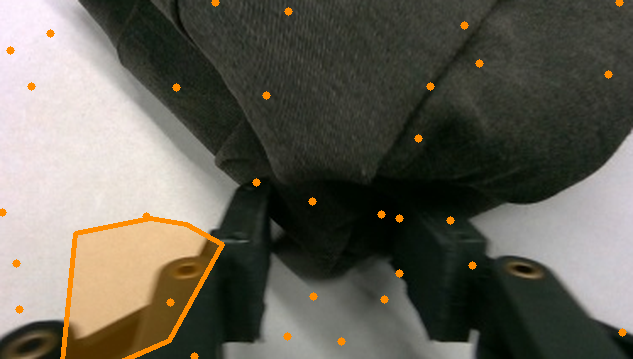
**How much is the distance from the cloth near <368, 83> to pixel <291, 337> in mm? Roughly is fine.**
Roughly 68 mm.

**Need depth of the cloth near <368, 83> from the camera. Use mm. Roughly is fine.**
I'd say 64 mm.

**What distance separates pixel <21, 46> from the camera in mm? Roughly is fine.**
That's 147 mm.

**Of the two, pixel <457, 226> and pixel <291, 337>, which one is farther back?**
Pixel <291, 337> is deeper.

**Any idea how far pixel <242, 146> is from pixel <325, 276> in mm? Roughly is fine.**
About 44 mm, straight-line.

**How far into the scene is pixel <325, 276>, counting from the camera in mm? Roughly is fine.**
The camera is 104 mm from pixel <325, 276>.

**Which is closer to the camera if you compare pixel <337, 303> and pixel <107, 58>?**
Pixel <337, 303> is the nearer one.

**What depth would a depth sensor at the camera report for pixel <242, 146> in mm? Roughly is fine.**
I'd say 90 mm.

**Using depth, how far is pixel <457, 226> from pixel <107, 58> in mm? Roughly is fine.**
Roughly 147 mm.

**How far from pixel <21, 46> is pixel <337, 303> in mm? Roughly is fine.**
approx 163 mm

